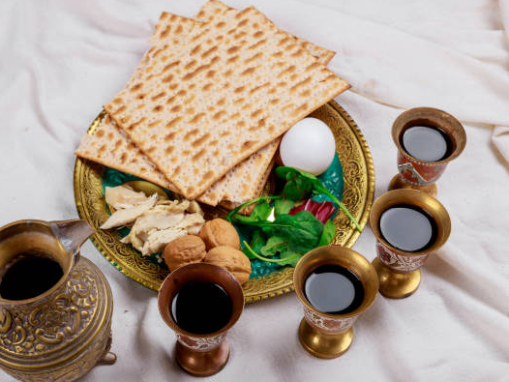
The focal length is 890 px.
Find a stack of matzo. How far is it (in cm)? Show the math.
Pixel: (211, 104)
Edges: (101, 162), (319, 46)
Size in pixels = √((319 − 101)² + (162 − 46)²) = 247 px
True size ≈ 24.0 cm
Depth = focal length × true size ÷ size in pixels = 890 × 24.0 ÷ 247 = 86.5 cm
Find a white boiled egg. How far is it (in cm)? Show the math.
Pixel: (308, 146)
Edges: (284, 163), (330, 130)
Size in pixels = √((330 − 284)² + (163 − 130)²) = 57 px
True size ≈ 5.3 cm
Depth = focal length × true size ÷ size in pixels = 890 × 5.3 ÷ 57 = 82.8 cm
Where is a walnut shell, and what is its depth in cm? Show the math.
Pixel: (230, 261)
Edges: (209, 250), (250, 273)
Size in pixels = √((250 − 209)² + (273 − 250)²) = 47 px
True size ≈ 3.9 cm
Depth = focal length × true size ÷ size in pixels = 890 × 3.9 ÷ 47 = 73.9 cm
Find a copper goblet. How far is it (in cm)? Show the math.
Pixel: (194, 343)
Edges: (198, 263), (202, 375)
Size in pixels = √((202 − 198)² + (375 − 263)²) = 112 px
True size ≈ 9.1 cm
Depth = focal length × true size ÷ size in pixels = 890 × 9.1 ÷ 112 = 72.3 cm
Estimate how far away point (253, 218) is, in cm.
80.9
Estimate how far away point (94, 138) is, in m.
0.862
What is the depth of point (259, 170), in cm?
83.4
